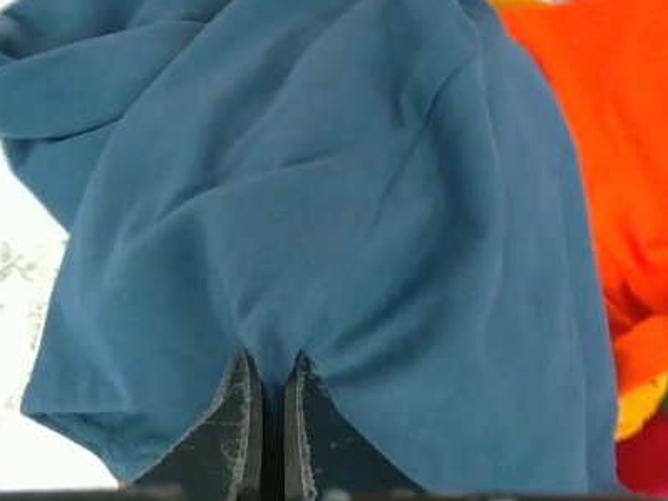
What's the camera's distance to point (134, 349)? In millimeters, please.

149 millimeters.

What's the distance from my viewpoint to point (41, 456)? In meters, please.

0.306 meters.

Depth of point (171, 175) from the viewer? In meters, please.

0.161 meters.

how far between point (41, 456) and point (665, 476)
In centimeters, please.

32.2 centimeters.

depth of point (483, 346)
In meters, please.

0.159 meters.

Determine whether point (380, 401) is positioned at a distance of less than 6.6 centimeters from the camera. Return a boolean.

False

